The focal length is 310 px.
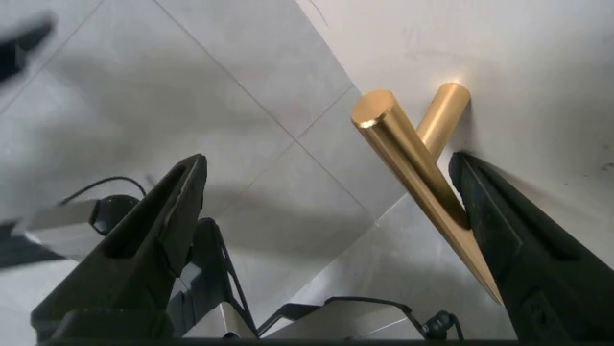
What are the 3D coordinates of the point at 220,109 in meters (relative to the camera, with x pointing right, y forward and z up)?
(-0.153, 0.559, 0.111)

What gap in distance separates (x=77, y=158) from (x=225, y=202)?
28.3 cm

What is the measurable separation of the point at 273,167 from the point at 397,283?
1.364ft

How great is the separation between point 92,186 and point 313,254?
0.548 metres

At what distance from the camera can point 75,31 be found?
17.21 inches

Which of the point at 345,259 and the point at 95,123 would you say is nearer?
the point at 95,123

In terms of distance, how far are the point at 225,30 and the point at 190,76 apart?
9.4 centimetres

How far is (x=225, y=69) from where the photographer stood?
1.718ft

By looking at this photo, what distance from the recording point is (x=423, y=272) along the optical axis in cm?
74.5

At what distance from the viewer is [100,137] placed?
0.529 meters

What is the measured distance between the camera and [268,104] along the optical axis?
1.902ft

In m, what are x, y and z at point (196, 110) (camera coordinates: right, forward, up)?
(-0.192, 0.549, 0.107)

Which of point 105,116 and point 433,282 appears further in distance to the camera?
point 433,282

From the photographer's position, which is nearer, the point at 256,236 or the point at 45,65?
the point at 45,65

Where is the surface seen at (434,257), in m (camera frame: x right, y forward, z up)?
(0.303, 0.750, -0.203)

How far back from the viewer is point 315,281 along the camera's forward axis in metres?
0.936

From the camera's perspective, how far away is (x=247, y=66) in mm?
531

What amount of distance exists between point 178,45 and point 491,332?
2.483 ft

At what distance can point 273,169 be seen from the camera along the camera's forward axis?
685mm

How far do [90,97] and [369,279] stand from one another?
28.50 inches

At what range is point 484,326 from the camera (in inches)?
24.27
